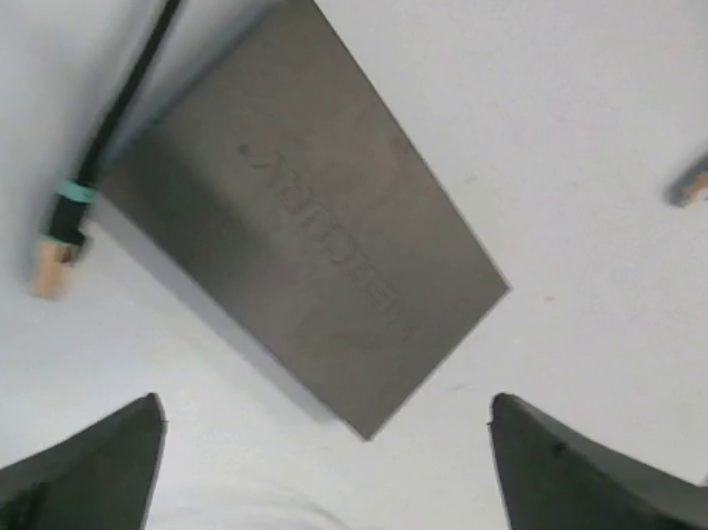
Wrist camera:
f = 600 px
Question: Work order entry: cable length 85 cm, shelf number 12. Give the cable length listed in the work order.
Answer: The listed cable length is 85 cm.

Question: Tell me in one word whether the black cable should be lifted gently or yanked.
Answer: Gently

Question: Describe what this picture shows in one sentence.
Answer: A flat grey-brown box with faint embossed lettering lies on a white surface between the tips of two dark gripper fingers, with a black cable with a teal band and a copper-coloured end beside it.

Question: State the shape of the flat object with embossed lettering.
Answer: It is rectangular.

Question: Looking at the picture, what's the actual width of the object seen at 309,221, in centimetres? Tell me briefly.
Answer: My estimate is 9.9 cm.

